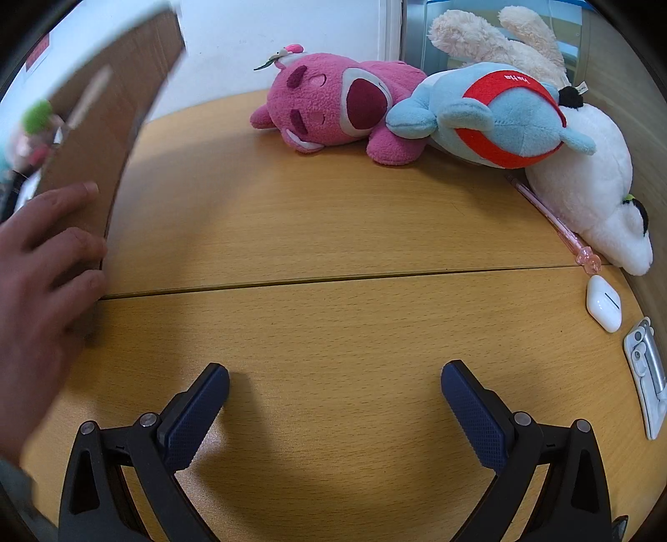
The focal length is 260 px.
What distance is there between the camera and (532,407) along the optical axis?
0.310 ft

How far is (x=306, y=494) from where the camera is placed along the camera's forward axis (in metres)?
0.081

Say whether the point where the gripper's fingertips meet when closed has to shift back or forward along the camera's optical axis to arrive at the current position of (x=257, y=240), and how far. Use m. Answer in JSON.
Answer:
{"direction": "forward", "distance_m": 0.037}

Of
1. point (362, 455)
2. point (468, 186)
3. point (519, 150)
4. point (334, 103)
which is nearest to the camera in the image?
point (362, 455)

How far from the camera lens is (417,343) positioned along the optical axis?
122mm

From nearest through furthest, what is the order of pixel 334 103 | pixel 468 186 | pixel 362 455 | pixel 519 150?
pixel 362 455 < pixel 519 150 < pixel 334 103 < pixel 468 186

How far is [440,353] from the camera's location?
0.387 feet

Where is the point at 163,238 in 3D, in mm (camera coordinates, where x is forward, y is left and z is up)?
(174, 140, 42)

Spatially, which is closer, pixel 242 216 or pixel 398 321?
pixel 398 321

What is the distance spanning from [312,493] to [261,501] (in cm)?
2.3

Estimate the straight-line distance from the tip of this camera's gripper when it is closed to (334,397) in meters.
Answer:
0.025

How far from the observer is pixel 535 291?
0.454ft

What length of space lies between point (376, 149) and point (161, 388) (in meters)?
0.255

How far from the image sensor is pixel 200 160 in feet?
0.850

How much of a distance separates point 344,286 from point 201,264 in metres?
0.098

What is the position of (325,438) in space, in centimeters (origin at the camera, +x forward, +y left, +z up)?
(9.6, 0.4, -6.4)

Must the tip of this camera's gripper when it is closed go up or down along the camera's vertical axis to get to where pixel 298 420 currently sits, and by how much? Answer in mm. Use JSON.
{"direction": "down", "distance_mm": 21}

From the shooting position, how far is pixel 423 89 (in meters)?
0.183

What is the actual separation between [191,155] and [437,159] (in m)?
0.312

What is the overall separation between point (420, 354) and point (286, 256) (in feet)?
0.320

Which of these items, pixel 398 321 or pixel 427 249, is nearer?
pixel 398 321

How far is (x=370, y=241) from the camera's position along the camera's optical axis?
0.164 meters

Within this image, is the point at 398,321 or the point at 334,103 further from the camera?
the point at 334,103

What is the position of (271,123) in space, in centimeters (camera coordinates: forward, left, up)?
(28.0, 8.3, 21.9)

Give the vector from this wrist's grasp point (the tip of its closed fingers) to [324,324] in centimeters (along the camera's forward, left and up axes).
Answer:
(0.0, 0.6, 1.8)

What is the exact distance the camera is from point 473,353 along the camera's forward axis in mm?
117

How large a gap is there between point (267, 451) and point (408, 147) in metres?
0.260
